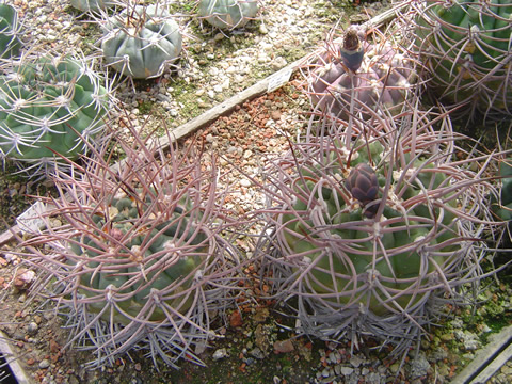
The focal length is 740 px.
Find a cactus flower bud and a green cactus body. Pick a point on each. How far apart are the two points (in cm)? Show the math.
Cactus flower bud: pixel (352, 50), depth: about 63.3 cm
Green cactus body: pixel (370, 238), depth: about 47.5 cm
Difference in the image plane: about 15.1 cm
Depth difference = 63.3 - 47.5 = 15.8 cm
Straight-line distance = sqrt(difference in the image plane^2 + depth difference^2) = sqrt(15.1^2 + 15.8^2) = 21.9 cm
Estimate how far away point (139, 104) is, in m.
0.832
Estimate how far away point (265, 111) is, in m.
0.801
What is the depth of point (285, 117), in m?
0.796
